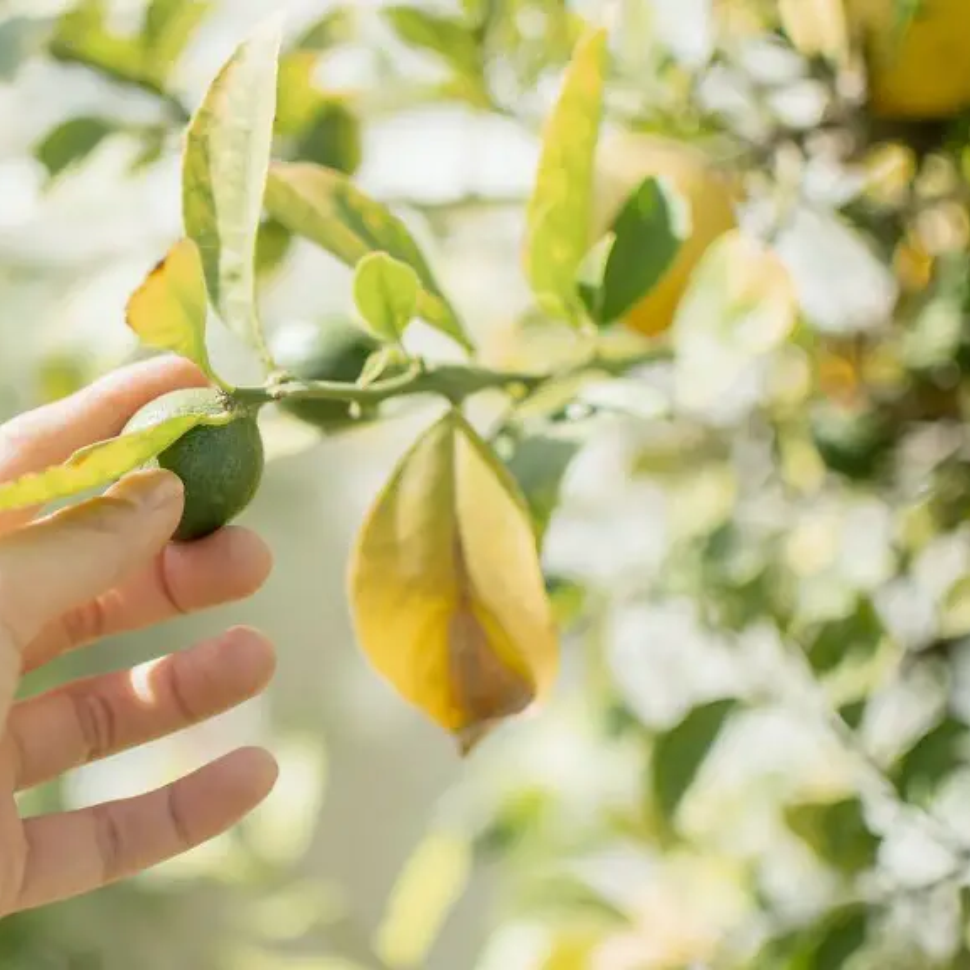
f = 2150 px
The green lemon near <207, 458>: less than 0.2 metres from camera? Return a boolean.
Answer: false
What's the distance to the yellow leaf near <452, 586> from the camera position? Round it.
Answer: Around 0.47 metres.
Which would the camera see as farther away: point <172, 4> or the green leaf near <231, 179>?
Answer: Point <172, 4>, it's more distant.
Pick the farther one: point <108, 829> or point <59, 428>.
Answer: It would be point <108, 829>.
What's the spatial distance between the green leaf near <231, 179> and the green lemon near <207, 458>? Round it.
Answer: About 0.06 metres apart.
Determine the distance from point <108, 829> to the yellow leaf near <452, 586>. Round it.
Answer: They're about 0.16 metres apart.
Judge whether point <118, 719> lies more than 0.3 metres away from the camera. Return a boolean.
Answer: true
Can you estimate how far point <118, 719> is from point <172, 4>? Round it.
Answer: Somewhere around 0.20 metres.
